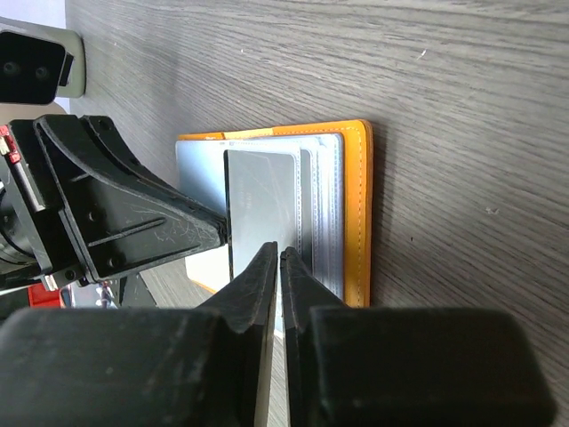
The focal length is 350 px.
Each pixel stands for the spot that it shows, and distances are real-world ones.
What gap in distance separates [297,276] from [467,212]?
2.17 inches

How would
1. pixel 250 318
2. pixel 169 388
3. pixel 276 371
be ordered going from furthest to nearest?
pixel 276 371 → pixel 250 318 → pixel 169 388

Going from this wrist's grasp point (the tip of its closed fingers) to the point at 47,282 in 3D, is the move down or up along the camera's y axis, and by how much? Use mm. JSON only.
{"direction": "down", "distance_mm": 20}

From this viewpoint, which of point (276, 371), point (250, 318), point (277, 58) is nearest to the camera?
point (250, 318)

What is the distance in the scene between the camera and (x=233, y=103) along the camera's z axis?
7.76 inches

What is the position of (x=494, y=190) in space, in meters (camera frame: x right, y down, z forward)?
(0.059, -0.006, 0.098)

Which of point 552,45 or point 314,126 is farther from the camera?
point 314,126

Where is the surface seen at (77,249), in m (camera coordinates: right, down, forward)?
(-0.121, 0.021, 0.201)

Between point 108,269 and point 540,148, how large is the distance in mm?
214

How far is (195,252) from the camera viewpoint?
0.640ft

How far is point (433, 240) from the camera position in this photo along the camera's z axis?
114 millimetres

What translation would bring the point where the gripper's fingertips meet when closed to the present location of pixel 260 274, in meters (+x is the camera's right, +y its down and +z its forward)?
(-0.005, 0.001, -0.039)

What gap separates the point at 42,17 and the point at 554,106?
2.378 feet

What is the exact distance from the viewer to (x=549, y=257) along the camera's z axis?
0.295ft

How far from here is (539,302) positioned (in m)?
0.09

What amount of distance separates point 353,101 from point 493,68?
50 millimetres

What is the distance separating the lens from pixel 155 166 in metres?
0.30

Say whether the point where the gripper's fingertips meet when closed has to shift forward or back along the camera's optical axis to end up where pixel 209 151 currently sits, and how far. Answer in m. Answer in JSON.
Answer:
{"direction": "forward", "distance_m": 0.048}

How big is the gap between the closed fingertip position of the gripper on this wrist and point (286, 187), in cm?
2.9

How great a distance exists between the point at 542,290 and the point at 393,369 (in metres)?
0.09

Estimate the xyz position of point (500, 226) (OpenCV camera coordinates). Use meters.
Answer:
(0.061, 0.004, 0.098)

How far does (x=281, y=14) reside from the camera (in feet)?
0.52

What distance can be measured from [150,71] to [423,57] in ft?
0.81

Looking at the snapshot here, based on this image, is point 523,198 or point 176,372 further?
point 523,198

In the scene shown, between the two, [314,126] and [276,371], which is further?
[276,371]

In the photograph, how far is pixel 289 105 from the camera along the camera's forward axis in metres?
0.16

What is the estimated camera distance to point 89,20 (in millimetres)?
422
